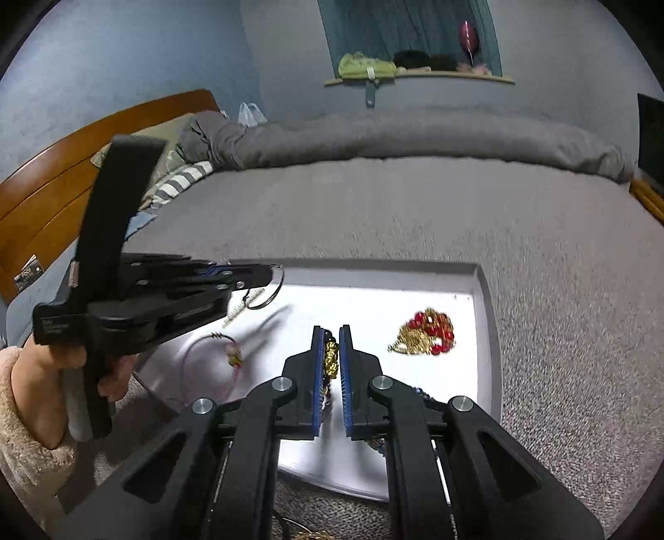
How far off is the spot at 411,325 from whoever took this picture?
About 0.205 m.
In this photo, does the spot at 272,169 lie less than 2 m from the point the shot was taken from? Return a boolean.
True
How far is it from the spot at 190,309 over to the spot at 411,325?
About 0.168 m.
Estimate depth: the spot at 393,202.
About 0.421 m.
